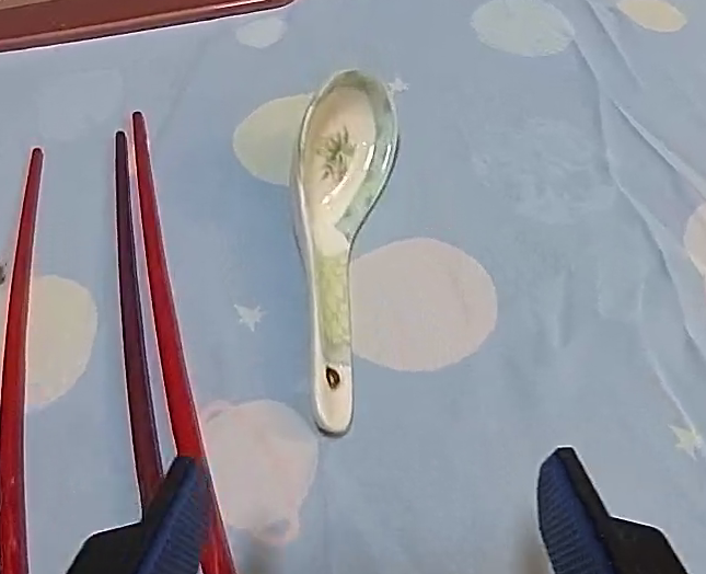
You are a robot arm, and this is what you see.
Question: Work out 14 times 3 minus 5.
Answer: 14 times 3 minus 5 is 37.

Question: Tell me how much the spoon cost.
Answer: I can't tell what the spoon cost from a photo.

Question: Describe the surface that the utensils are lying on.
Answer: They are lying on a light blue printed cloth.

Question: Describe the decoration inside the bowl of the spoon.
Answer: There is a small green leafy or plant-like design inside the bowl.

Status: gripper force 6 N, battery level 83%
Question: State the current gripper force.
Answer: The gripper force is 6 N.

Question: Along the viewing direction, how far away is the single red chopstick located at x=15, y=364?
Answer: 0.192 m.

